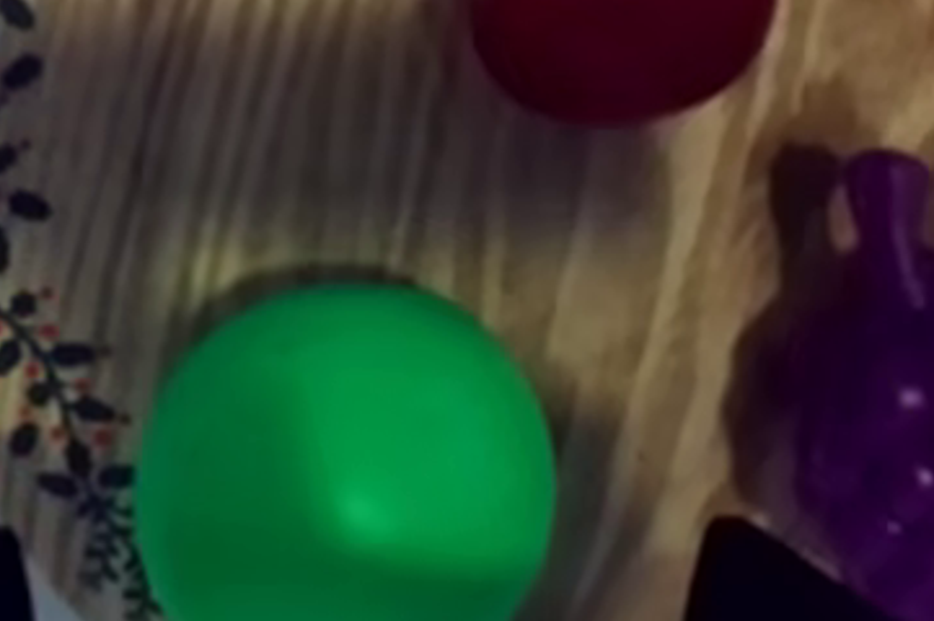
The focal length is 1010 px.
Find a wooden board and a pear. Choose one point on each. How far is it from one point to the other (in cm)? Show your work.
Wooden board: pixel (153, 164), depth ≈ 17.2 cm
Pear: pixel (350, 503), depth ≈ 13.6 cm
Gap in the image plane ≈ 6.5 cm
Depth gap = 17.2 - 13.6 = 3.6 cm
Total distance = √(gap in the image plane² + depth gap²) = √(6.5² + 3.6²) = 7.4 cm
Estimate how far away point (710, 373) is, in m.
0.19
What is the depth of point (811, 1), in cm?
16.6
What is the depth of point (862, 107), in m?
0.17
